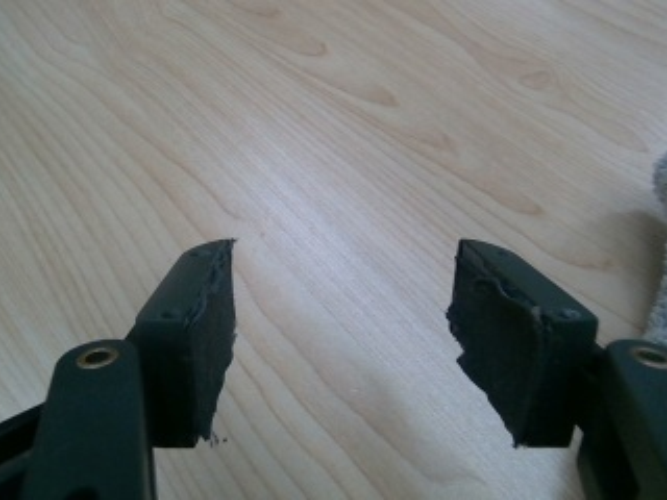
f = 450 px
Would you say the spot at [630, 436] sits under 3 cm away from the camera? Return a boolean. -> False
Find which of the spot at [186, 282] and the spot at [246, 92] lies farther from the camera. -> spot at [246, 92]
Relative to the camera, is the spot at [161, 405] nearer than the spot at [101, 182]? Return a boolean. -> True
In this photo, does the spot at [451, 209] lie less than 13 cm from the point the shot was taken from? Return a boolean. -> False
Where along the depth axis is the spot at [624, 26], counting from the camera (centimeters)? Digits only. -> 23.5
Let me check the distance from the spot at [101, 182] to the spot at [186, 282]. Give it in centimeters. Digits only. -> 15.8
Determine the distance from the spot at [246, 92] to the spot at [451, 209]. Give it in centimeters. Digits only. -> 11.7
